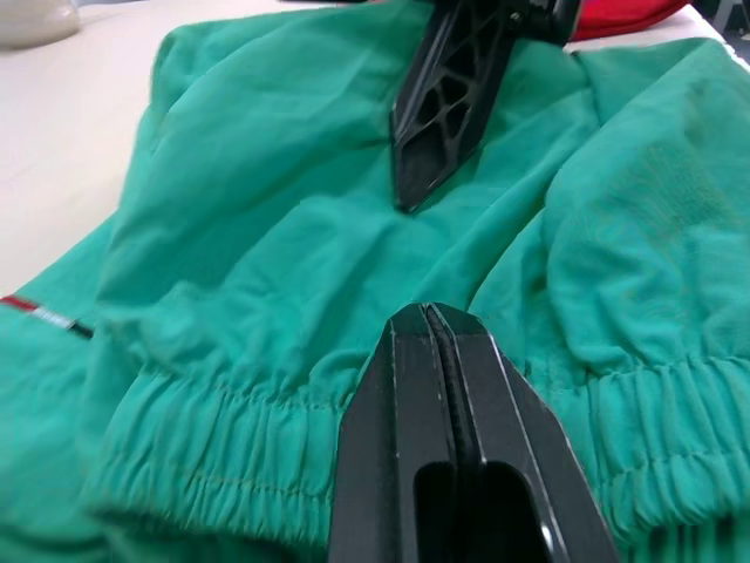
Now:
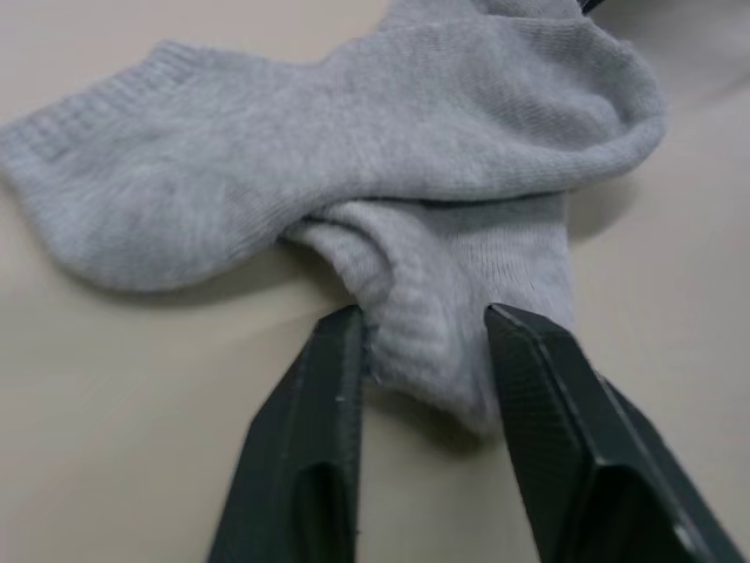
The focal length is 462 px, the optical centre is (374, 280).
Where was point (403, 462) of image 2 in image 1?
out of view
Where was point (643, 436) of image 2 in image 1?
on the gripper
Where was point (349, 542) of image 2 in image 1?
on the gripper
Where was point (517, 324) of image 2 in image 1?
on the gripper
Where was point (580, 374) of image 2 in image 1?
on the gripper
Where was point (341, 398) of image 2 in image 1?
on the gripper
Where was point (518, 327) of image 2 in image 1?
on the gripper
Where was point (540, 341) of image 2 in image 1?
on the gripper
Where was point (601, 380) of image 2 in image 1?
on the gripper
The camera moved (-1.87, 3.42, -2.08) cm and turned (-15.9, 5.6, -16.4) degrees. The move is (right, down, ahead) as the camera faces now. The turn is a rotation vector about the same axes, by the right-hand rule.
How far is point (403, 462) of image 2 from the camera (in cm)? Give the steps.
Match in image 1: out of view, so can't triangulate
Depth by eye ~ 8.4 cm
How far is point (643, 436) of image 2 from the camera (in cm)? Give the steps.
Match in image 1: it moves with the camera, so can't triangulate
Depth by eye ~ 6.1 cm
